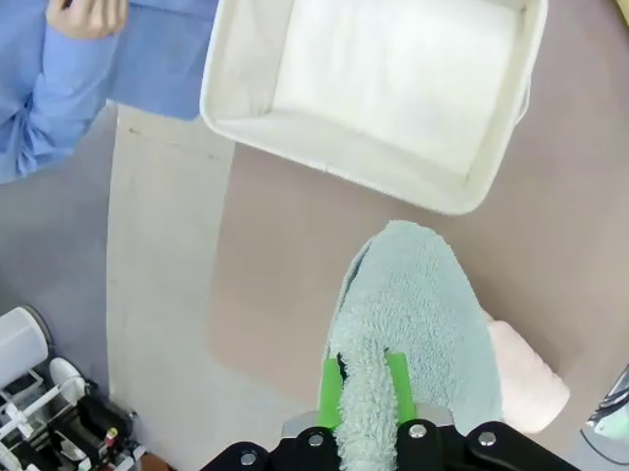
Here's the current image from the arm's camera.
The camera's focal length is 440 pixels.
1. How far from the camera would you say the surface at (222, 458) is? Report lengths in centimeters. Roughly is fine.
About 10 cm.
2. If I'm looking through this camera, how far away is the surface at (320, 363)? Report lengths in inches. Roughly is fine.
About 25 in.
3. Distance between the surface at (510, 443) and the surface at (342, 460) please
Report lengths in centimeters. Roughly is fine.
About 4 cm.
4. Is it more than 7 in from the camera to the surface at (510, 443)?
No.
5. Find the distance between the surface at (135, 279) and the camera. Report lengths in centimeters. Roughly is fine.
About 197 cm.
